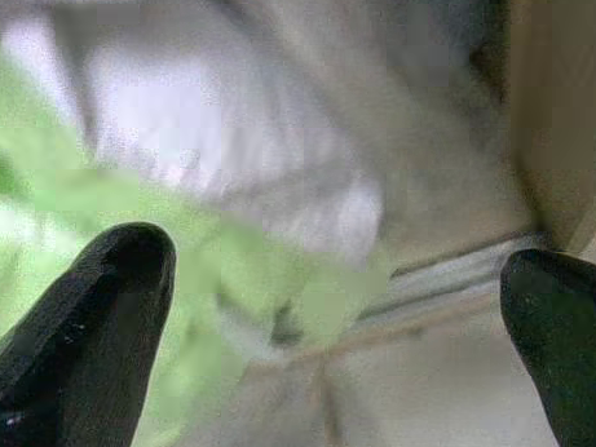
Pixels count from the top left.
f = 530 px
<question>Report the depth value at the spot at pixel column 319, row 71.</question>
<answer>12.5 inches</answer>
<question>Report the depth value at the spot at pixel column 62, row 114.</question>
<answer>9.3 inches</answer>
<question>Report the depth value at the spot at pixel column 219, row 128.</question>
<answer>10.8 inches</answer>
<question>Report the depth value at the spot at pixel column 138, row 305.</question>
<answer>3.2 inches</answer>
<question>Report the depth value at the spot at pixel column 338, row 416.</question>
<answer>27.9 inches</answer>
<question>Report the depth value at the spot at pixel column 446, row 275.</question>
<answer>24.0 inches</answer>
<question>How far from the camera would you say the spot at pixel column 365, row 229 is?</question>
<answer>14.6 inches</answer>
